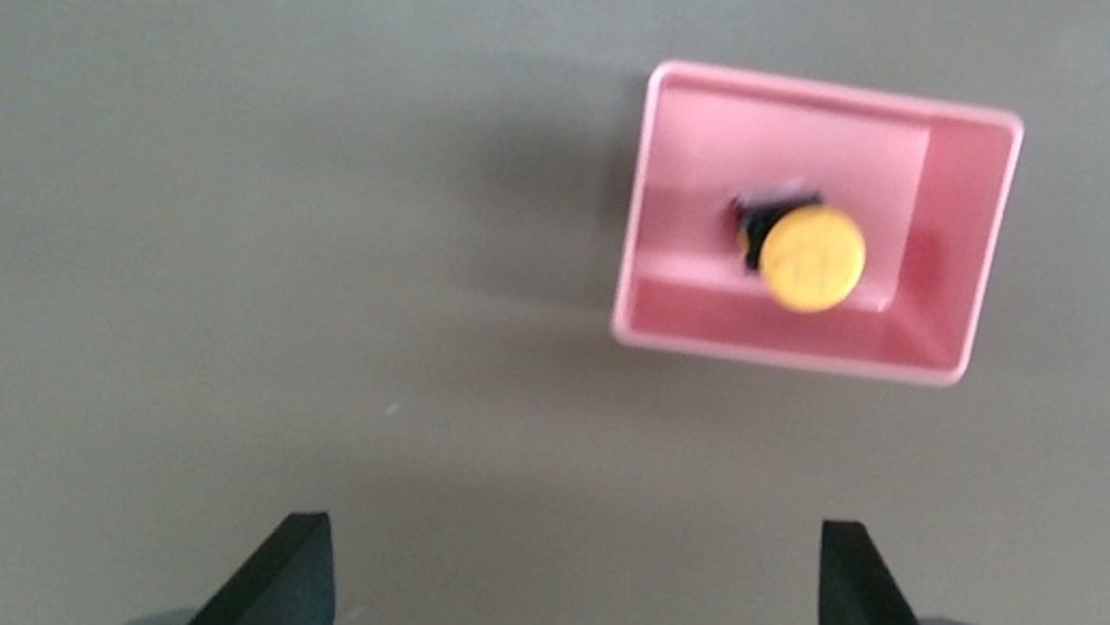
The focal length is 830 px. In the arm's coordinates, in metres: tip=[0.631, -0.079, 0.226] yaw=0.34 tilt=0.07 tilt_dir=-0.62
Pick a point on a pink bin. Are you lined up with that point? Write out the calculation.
Pink bin: pixel (977, 235)
Where the gripper would land: (591, 280)
Error right in the picture ≈ 0.157 m
Error up in the picture ≈ 0.029 m
Picture right, in the arm's axes = (cos(yaw), sin(yaw)) = (cos(0.34), sin(0.34)) = (0.943, 0.333)
Picture up, in the arm's axes = (-sin(yaw), cos(yaw)) = (-0.333, 0.943)
Move = error right × picture right + error up × picture up = 0.157 × (0.943, 0.333) + 0.029 × (-0.333, 0.943) = (0.138, 0.080) m
New position = tip + move = (0.631, -0.079) + (0.138, 0.080) = (0.769, 0.001) m
Distance to move = √(0.138² + 0.080²) = 0.160 m
Lined up (within 0.02 m)? 0.160 ≥ 0.02, so no
